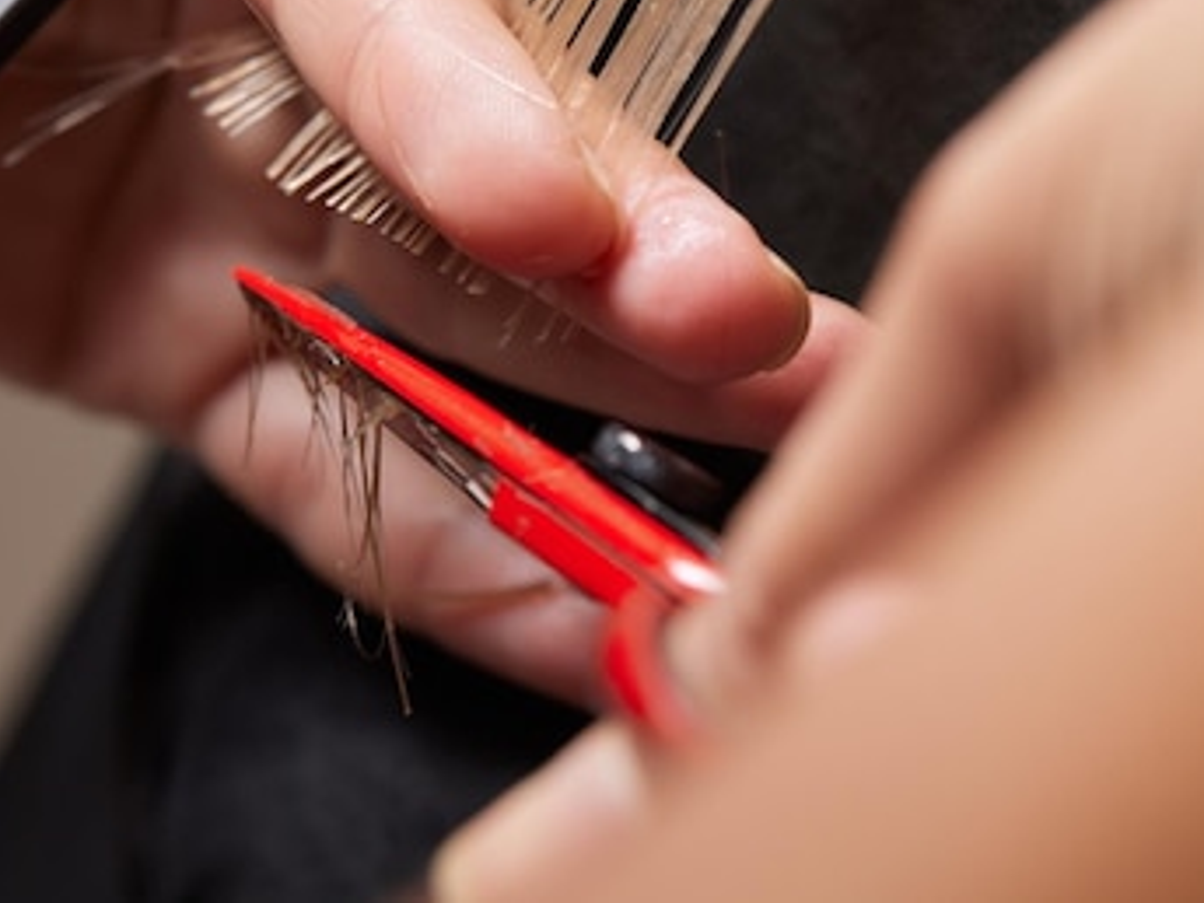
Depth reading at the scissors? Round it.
33 cm

